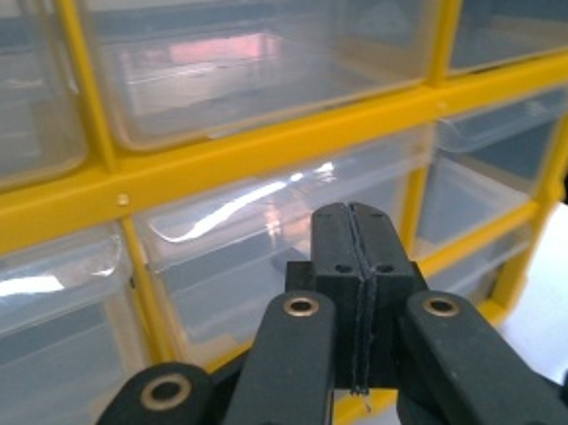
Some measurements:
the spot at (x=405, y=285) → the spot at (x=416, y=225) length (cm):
13.4
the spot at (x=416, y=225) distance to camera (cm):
20.7
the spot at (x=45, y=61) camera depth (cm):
9.4
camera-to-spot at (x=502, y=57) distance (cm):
18.3
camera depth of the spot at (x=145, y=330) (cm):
14.6
